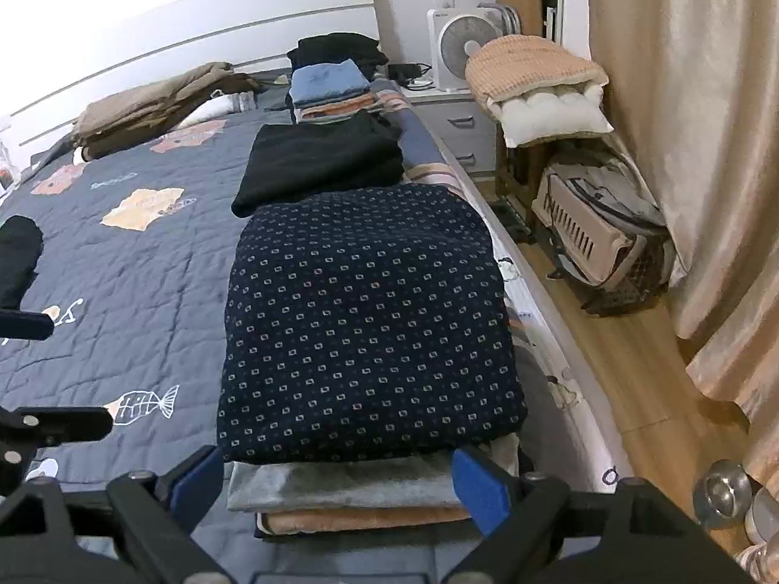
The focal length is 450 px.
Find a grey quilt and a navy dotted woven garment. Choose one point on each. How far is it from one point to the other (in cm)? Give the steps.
Grey quilt: pixel (140, 228), depth ≈ 79.6 cm
Navy dotted woven garment: pixel (368, 342), depth ≈ 30.0 cm
Gap in the image plane ≈ 46.8 cm
Depth gap = 79.6 − 30.0 = 49.6 cm
Straight-line distance = √(gap in the image plane² + depth gap²) = √(46.8² + 49.6²) = 68.2 cm
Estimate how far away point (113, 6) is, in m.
1.210
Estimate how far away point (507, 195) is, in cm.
150.4
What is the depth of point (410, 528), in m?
0.339
